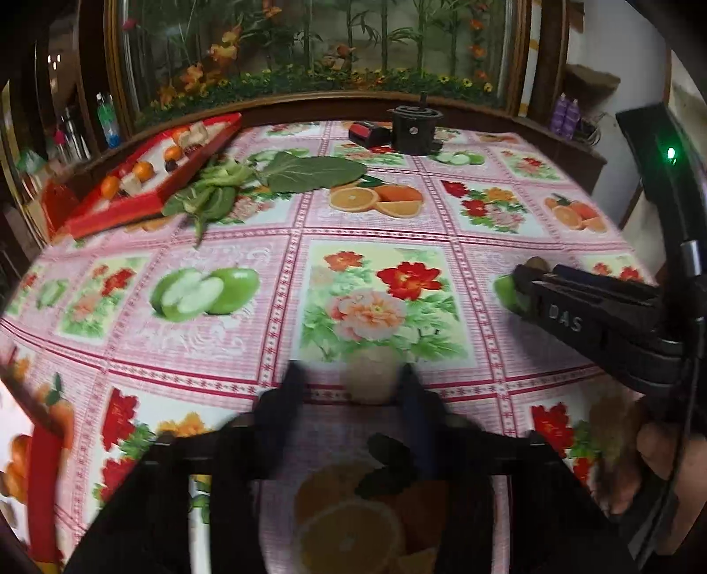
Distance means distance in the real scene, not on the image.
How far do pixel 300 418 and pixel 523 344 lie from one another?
124 millimetres

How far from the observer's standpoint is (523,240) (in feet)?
0.620

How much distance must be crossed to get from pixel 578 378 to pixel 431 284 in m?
0.110

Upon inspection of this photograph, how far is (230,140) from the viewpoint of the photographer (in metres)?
0.338

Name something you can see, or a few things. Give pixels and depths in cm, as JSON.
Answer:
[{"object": "red tray", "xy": [133, 208], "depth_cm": 19.6}, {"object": "pale tan fruit", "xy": [370, 375], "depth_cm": 11.0}]

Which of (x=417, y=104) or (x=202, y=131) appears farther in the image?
(x=417, y=104)

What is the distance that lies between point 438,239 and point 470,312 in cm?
6.6

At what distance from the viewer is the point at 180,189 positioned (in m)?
0.224

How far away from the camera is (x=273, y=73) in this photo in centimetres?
74.7

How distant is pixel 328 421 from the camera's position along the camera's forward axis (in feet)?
0.351

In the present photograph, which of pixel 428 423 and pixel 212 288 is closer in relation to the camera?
pixel 428 423

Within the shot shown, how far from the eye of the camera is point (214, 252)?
0.577 feet

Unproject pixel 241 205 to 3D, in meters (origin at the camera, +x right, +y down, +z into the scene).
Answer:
(-0.096, -0.082, 0.216)

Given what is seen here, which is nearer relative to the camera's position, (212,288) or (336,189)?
(212,288)

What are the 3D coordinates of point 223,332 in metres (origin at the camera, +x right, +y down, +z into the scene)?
(-0.067, 0.018, 0.134)

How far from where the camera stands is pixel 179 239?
19.0cm

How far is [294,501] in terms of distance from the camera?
0.084m

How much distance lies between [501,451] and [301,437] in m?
0.077
